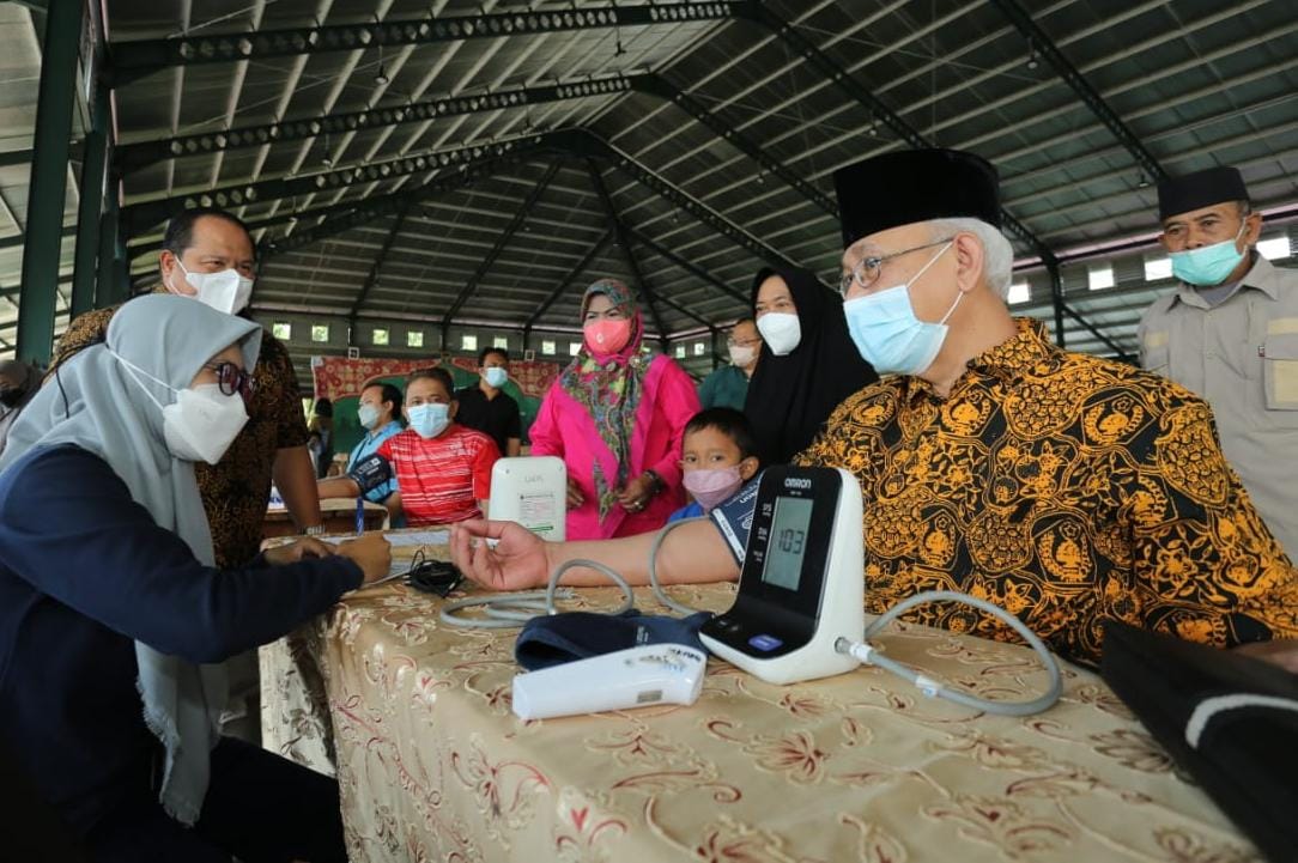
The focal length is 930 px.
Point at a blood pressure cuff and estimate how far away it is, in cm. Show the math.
Position in the image: (600, 634)
Edge pixels: (514, 645), (711, 614)
Span in the image = sqrt((711 - 514)^2 + (645 - 614)^2) = 199 px
Physical span: about 15.5 cm
Depth = focal length * physical span / span in the image = 930 * 15.5 / 199 = 72.4 cm
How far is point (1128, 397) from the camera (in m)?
0.883
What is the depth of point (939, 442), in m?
0.984
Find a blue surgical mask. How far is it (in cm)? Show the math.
Position in the image: (896, 328)
Edge pixels: (856, 350), (962, 291)
Span in the image = sqrt((962 - 856)^2 + (350 - 291)^2) = 121 px
Physical span: about 13.1 cm
Depth = focal length * physical span / span in the image = 930 * 13.1 / 121 = 100.7 cm
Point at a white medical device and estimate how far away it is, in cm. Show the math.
Position in the image: (796, 579)
Edge pixels: (772, 680), (824, 467)
Span in the image = sqrt((824 - 772)^2 + (680 - 467)^2) = 219 px
Physical span: about 17.1 cm
Depth = focal length * physical span / span in the image = 930 * 17.1 / 219 = 72.6 cm
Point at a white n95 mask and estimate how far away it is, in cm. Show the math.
Position in the image: (196, 418)
Edge pixels: (113, 354), (234, 442)
Span in the image = sqrt((234 - 113)^2 + (442 - 354)^2) = 150 px
Physical span: about 16.9 cm
Depth = focal length * physical span / span in the image = 930 * 16.9 / 150 = 104.8 cm
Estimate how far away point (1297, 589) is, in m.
0.822
